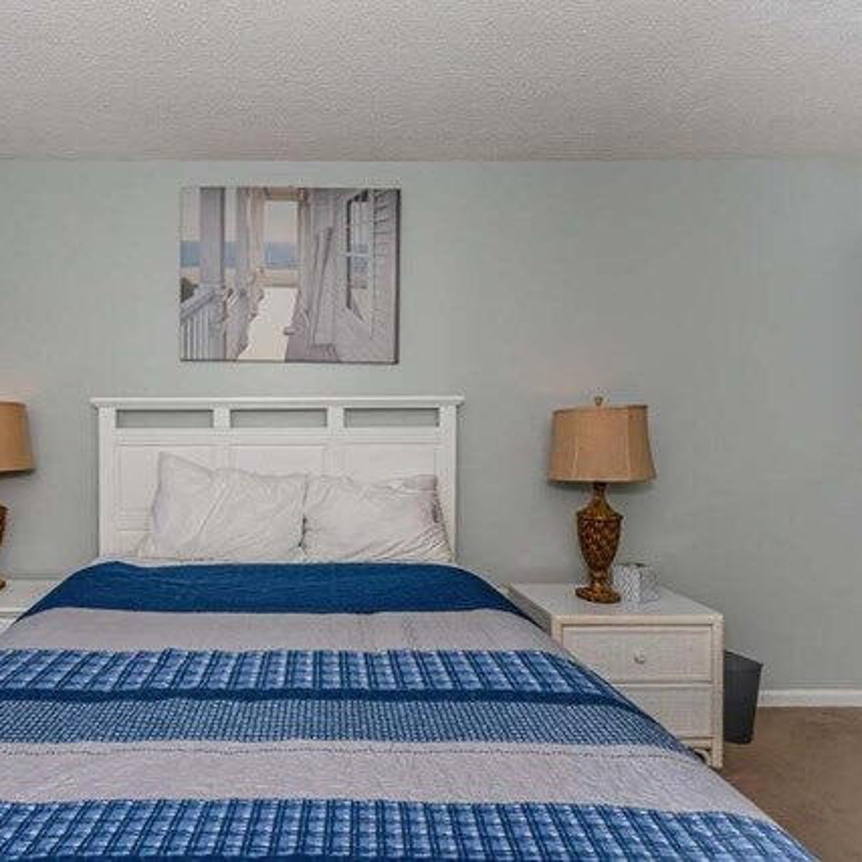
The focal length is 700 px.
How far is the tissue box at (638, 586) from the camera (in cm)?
265.8
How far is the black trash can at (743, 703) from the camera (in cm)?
265.8
